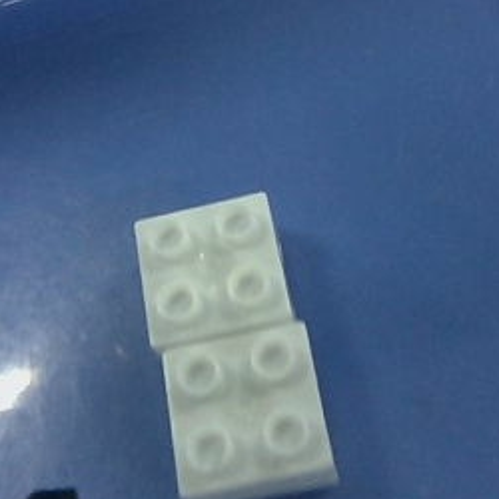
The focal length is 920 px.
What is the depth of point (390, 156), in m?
0.239
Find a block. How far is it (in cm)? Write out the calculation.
Pixel: (248, 418)
Endpoints: (227, 336), (261, 498)
Apparent size = √((261 - 227)² + (498 - 336)²) = 166 px
Actual size ≈ 3.4 cm
Distance from the camera = focal length · actual size / apparent size = 920 · 3.4 / 166 = 18.8 cm
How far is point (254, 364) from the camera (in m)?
0.195
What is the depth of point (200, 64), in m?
0.259
